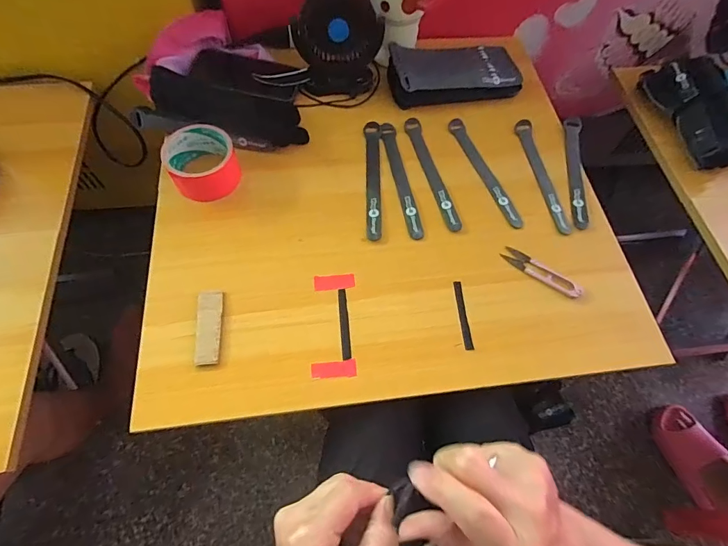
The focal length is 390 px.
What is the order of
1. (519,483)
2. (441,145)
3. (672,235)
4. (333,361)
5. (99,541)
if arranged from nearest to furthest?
1. (519,483)
2. (333,361)
3. (441,145)
4. (99,541)
5. (672,235)

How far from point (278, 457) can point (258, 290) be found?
23.66 inches

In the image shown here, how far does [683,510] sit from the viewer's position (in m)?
0.906

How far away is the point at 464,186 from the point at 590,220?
6.86 inches

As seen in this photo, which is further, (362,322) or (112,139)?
(112,139)

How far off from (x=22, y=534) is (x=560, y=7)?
1.467m

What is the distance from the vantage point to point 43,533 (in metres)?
0.833

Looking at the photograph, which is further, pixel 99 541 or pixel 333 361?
pixel 99 541

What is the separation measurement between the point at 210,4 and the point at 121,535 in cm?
105.3

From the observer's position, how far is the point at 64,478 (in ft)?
2.889

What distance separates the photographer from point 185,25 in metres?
0.589

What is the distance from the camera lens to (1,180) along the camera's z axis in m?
0.586

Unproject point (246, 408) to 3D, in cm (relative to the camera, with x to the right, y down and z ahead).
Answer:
(-12.1, 13.9, 40.1)

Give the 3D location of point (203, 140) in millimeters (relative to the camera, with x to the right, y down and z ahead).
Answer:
(-215, -178, 524)

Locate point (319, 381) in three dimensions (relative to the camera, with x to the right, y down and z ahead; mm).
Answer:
(-47, 117, 418)

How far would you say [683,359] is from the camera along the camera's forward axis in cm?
119.7

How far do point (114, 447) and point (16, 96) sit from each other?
2.407 feet

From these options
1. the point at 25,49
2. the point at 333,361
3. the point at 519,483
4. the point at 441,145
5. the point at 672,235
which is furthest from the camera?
the point at 672,235

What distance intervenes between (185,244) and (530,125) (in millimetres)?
519

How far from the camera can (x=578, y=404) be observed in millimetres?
1001

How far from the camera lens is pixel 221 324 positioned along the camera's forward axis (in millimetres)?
438

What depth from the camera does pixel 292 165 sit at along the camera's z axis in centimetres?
55.0

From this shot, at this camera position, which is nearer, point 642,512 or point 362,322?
point 362,322
